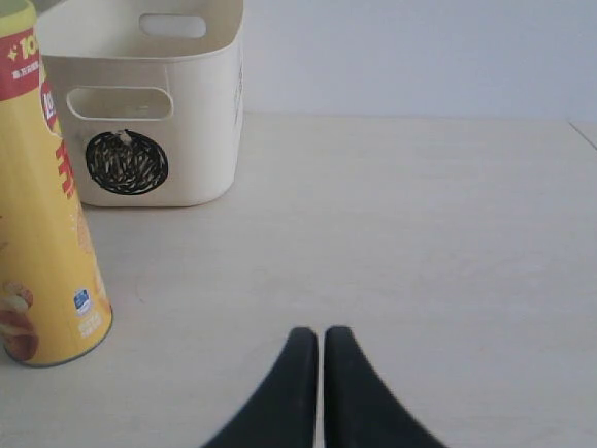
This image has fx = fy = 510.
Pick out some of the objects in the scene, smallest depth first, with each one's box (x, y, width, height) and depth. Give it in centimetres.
yellow chip canister: [0, 0, 112, 366]; 30.6 cm
white plastic basket: [37, 0, 206, 206]; 50.7 cm

